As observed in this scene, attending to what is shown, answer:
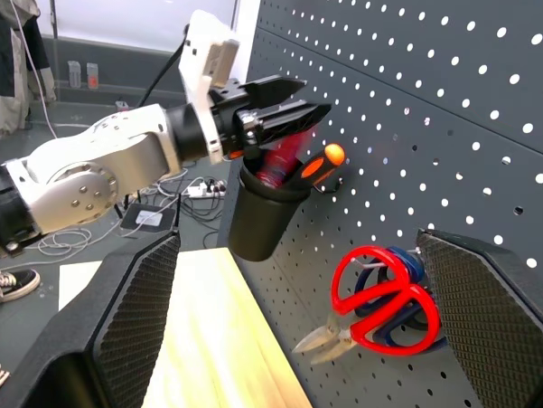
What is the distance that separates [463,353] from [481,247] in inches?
1.01

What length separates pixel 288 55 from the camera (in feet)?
1.553

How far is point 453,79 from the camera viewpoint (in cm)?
25.1

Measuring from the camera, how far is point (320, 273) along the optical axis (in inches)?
16.67

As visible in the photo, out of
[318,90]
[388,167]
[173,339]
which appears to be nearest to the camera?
[388,167]

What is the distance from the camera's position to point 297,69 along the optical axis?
453 millimetres

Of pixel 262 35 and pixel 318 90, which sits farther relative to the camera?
pixel 262 35

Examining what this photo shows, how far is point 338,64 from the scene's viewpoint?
371 millimetres

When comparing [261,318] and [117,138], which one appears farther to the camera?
[261,318]

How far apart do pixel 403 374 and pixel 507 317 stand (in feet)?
0.920

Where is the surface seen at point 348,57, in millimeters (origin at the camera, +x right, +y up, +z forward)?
(76, 145, 357)

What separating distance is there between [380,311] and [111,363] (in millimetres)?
248

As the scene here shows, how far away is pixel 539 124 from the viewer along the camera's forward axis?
0.207m

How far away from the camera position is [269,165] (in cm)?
36.1

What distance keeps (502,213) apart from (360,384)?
9.17 inches

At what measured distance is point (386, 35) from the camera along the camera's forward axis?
0.308 m

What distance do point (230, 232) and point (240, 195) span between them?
6.5 cm

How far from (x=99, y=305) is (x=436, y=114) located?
268 millimetres

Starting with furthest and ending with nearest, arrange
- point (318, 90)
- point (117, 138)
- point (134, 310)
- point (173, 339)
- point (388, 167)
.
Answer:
point (173, 339), point (318, 90), point (388, 167), point (117, 138), point (134, 310)

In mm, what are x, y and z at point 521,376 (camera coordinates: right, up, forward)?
(46, -32, 66)

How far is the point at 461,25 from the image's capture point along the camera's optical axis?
245 mm

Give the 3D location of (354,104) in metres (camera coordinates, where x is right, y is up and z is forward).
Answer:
(0.081, 0.097, 0.351)

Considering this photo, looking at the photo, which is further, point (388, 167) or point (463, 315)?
point (388, 167)
